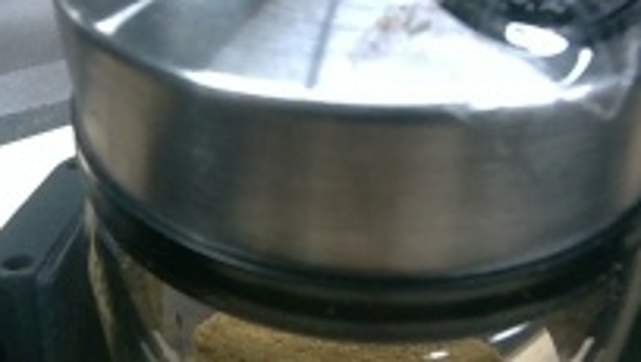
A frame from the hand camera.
- Determine whether the surface at <227, 171> is positioned farther from the camera than the surface at <102, 297>.
- no
- What is the distance between the camera and the surface at <315, 136> (millimetres)?
- around 49 mm
- Check whether the distance from the camera to the surface at <428, 278> is below 35 mm.
- no
- How far is the surface at <102, 297> away from the surface at <227, 171> (millimetres)?
- around 33 mm
